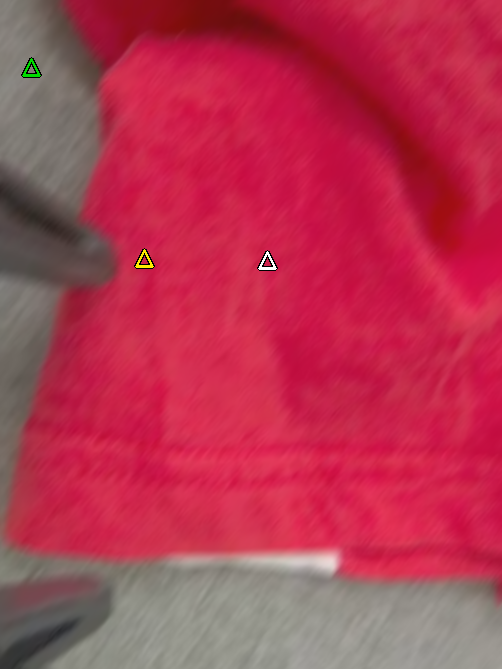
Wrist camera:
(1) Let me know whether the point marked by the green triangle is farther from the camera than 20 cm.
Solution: no
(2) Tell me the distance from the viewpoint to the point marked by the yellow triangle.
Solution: 12.6 cm
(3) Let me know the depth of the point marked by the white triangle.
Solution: 13.5 cm
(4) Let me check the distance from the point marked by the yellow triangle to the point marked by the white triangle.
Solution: 2.2 cm
